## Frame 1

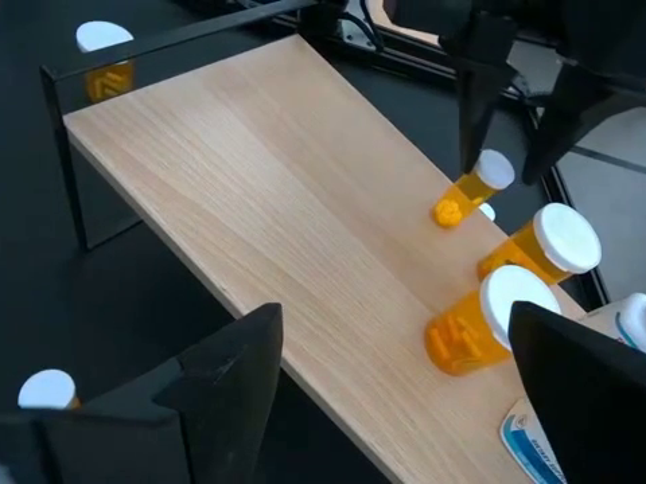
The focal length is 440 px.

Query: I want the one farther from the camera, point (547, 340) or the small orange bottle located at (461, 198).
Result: small orange bottle located at (461, 198)
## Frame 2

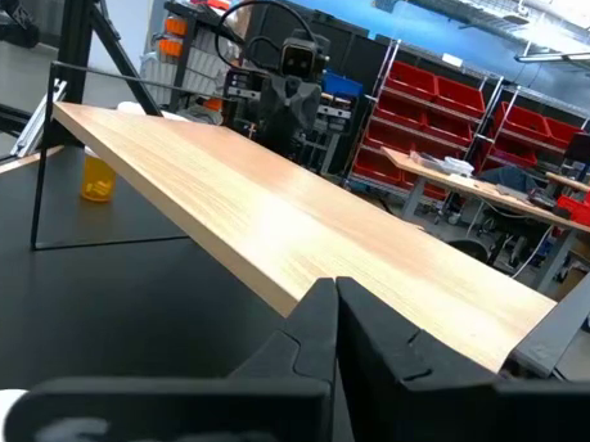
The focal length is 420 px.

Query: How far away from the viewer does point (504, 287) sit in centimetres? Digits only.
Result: 28.0
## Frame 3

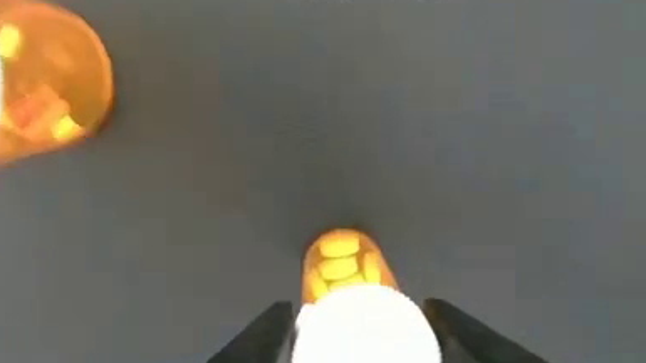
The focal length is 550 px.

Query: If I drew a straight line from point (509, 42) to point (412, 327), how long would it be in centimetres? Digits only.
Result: 9.5
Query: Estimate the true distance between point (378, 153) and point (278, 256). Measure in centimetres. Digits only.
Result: 4.2
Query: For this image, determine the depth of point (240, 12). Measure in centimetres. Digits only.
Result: 15.1
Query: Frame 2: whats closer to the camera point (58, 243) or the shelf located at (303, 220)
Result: shelf located at (303, 220)
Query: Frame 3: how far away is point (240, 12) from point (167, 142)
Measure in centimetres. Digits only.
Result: 4.1
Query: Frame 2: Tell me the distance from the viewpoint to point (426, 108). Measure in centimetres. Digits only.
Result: 404.8
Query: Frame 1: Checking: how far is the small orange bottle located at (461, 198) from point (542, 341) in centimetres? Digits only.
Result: 20.5
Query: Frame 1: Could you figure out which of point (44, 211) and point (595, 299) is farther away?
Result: point (595, 299)
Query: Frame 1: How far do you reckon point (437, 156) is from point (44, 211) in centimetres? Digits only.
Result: 43.9
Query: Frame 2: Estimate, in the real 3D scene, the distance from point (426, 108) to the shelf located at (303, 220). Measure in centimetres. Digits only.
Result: 412.2
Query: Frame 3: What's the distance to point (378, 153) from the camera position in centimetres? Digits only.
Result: 15.7
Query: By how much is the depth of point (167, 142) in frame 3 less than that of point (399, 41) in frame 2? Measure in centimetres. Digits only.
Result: 386.7
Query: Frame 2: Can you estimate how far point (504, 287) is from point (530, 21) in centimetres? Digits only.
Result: 512.0
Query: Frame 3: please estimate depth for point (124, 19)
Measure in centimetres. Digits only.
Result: 15.1
